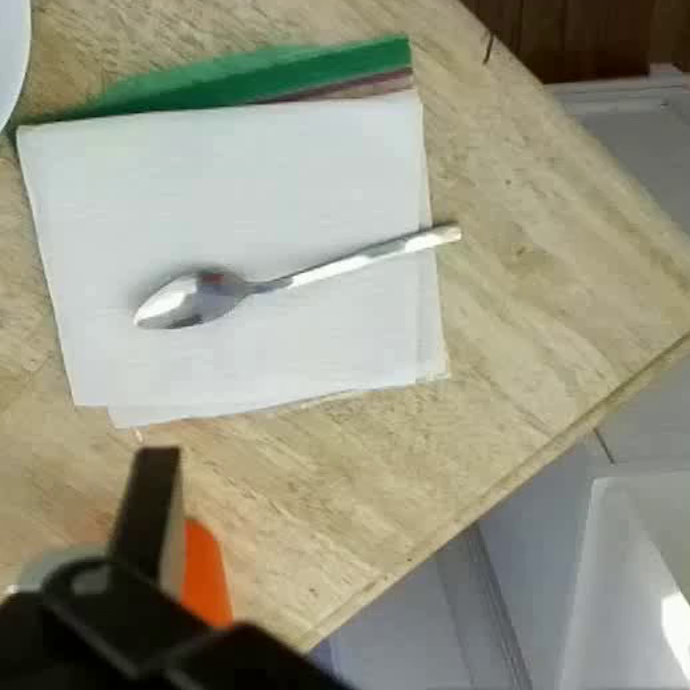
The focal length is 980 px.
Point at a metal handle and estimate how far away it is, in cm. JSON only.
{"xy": [406, 244], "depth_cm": 43.2}
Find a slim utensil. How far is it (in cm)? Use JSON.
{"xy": [199, 295], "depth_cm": 43.6}
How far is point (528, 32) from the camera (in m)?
1.339
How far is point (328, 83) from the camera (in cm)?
39.6
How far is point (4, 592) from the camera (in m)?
0.550
